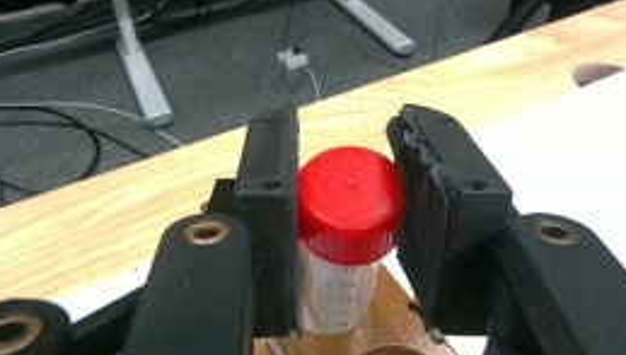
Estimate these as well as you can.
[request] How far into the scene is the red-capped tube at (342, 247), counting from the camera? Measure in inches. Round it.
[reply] 3 in
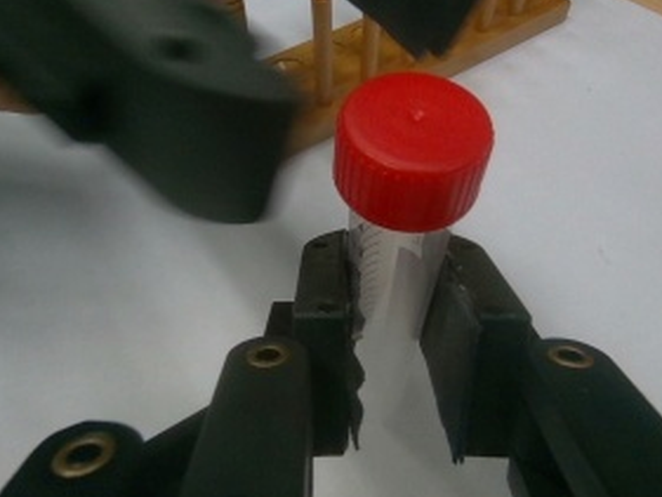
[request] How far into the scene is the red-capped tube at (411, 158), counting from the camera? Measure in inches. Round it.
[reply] 2 in
